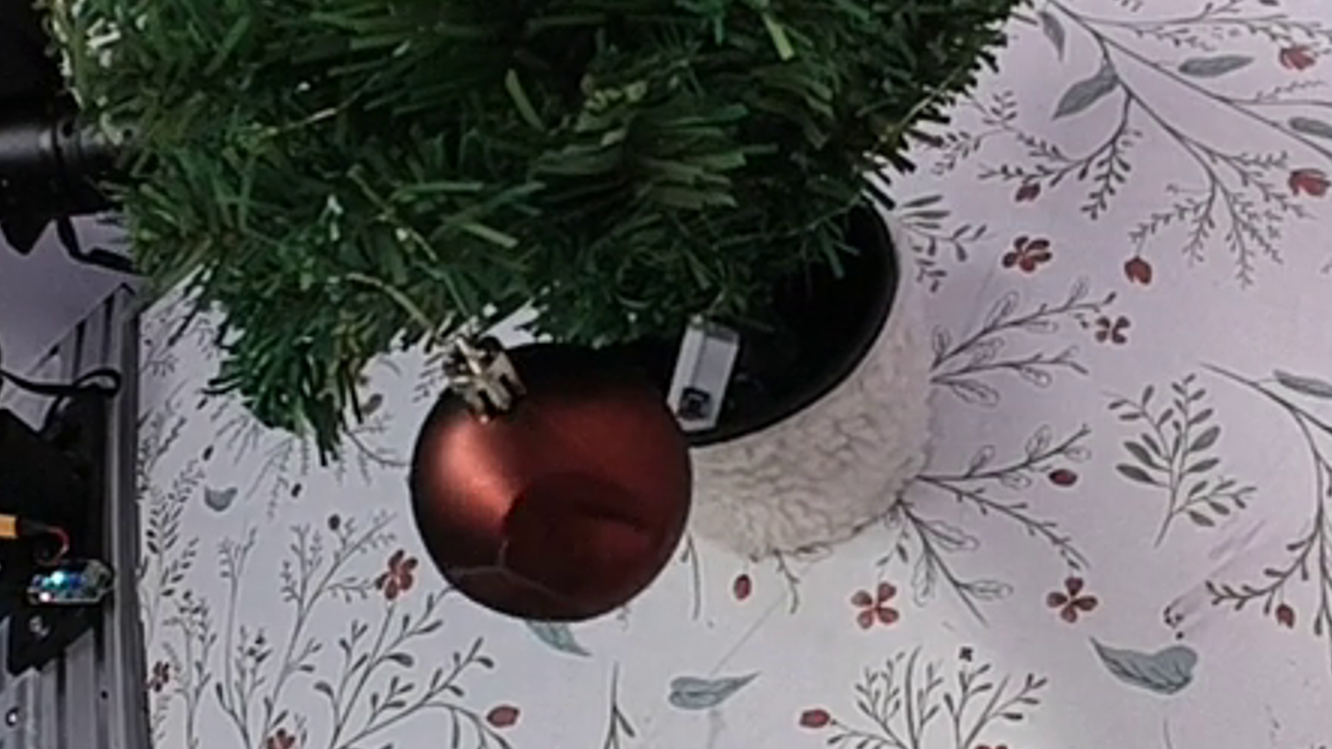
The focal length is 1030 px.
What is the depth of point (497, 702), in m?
0.318
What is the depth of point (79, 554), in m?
0.474
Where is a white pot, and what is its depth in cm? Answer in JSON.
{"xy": [798, 482], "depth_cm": 26.1}
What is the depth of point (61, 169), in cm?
32.4
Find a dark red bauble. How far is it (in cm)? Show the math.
Location: (551, 503)
Edge pixels: (436, 560), (670, 412)
Span in pixels = √((670 - 436)² + (560 - 412)²) = 277 px
True span ≈ 4.6 cm
Distance = focal length · true span / span in pixels = 1030 · 4.6 / 277 = 17.1 cm
